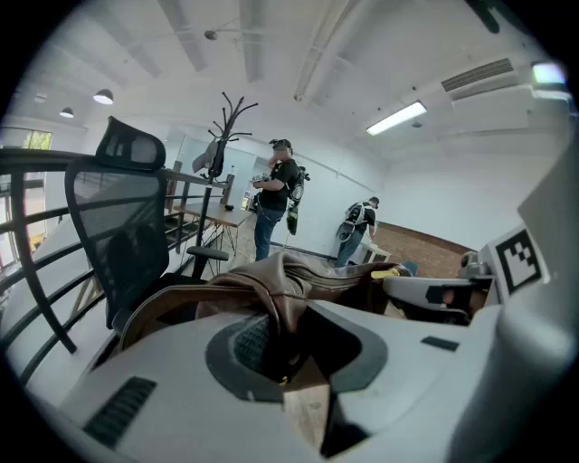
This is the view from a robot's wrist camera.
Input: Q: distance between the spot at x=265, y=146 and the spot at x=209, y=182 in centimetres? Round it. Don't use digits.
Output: Two hundred sixty-three centimetres
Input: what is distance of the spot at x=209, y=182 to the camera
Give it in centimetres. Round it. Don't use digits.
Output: Ninety-three centimetres
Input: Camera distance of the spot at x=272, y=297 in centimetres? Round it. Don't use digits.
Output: Eight centimetres
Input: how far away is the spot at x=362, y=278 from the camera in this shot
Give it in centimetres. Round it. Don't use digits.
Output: Fifteen centimetres
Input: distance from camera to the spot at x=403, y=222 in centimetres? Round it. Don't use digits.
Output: Two hundred sixty-six centimetres
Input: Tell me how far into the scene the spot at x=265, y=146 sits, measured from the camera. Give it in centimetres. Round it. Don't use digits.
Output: Two hundred ninety-six centimetres
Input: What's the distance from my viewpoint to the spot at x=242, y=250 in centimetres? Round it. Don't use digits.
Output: Two hundred thirty-seven centimetres
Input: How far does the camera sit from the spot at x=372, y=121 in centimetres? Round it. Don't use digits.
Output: Two hundred twenty-one centimetres
